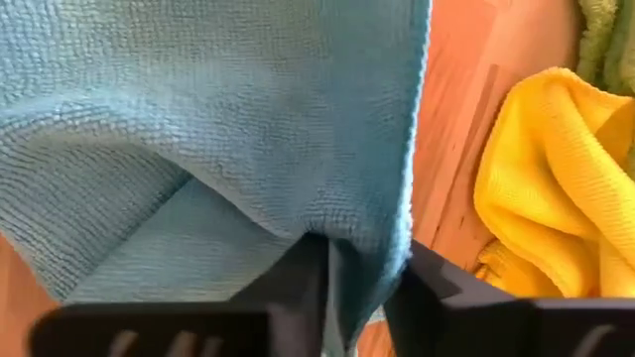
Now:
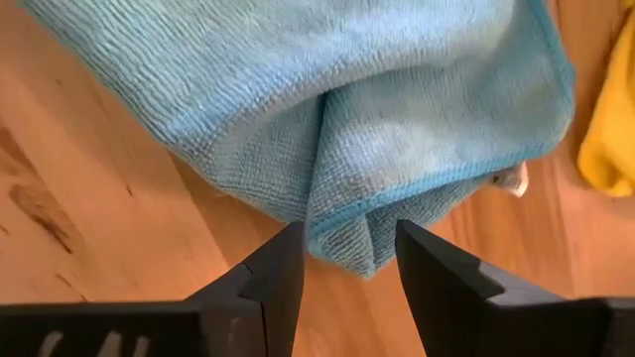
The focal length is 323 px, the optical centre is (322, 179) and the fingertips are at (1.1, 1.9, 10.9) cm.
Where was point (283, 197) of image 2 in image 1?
[61, 257]
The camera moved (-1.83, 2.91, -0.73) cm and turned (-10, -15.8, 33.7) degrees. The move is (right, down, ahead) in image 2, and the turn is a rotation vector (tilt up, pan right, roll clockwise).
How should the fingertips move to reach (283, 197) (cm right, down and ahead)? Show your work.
Same point in image 1: (61, 257)
Lens distortion: small
Without the rotation = (61, 257) rotated by (10, 15.8, -33.7) degrees = (242, 280)
Shift in y = 280 - 197 = 83 px
Pixels from centre = 280 - 179 = 101 px
Depth = (focal length · move down - pixels from centre · move ahead) / shift = (323 · 2.91 - 101 · (-0.73)) / 83 = (939.93 - (-73.73)) / 83 = 1013.66 / 83 = 12.2 cm
Right of the camera = (x - centre x) · depth / focal length = (283 - 322) · 12.2 / 323 = -1.5 cm
Down from the camera = (y - centre y) · depth / focal length = (197 - 179) · 12.2 / 323 = 0.7 cm
From the fingertips = (right, down, depth) - fingertips = (-1.5, 0.7, 12.2) - (1.1, 1.9, 10.9) = (-2.6, -1.2, 1.3) cm
Between the fingers? no
